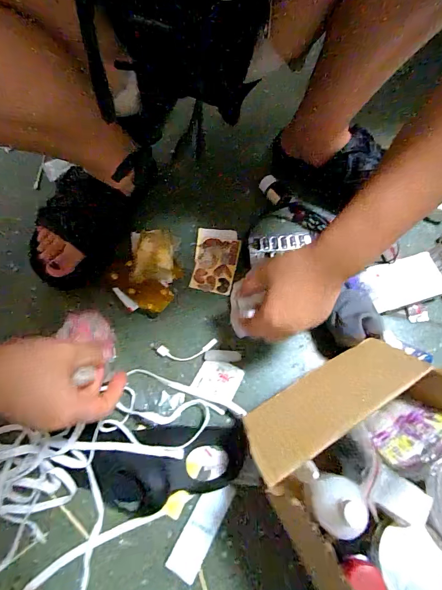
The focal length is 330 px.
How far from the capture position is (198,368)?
42.6 cm

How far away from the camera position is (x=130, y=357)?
1.398 ft

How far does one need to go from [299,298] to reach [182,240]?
0.232 m

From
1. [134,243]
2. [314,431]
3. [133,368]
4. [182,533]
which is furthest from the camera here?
[134,243]

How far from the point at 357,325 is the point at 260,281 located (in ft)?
0.459

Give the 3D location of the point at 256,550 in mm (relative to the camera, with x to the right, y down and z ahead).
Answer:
(36, 251, 363)

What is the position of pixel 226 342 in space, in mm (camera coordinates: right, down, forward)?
(7, 57, 433)

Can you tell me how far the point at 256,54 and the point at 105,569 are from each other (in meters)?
0.617

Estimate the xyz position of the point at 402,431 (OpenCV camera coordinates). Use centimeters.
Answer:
(18.8, 13.7, 35.7)

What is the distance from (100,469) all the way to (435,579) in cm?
32.7

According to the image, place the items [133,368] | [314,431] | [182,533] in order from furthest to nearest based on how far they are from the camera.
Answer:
[133,368] → [182,533] → [314,431]

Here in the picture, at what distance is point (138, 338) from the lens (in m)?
0.434

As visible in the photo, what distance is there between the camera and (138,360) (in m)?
0.426

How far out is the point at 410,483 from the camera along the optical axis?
1.031 ft

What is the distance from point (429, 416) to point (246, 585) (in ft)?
0.816

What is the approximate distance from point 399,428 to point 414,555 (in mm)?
102

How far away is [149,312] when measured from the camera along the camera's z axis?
1.458 feet

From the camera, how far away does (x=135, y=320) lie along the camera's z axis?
43.8cm

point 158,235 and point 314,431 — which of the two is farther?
point 158,235

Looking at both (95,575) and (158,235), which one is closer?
(95,575)

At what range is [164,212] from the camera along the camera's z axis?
1.579ft

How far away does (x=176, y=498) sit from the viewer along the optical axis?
1.245ft

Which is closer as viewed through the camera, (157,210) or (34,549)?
(34,549)
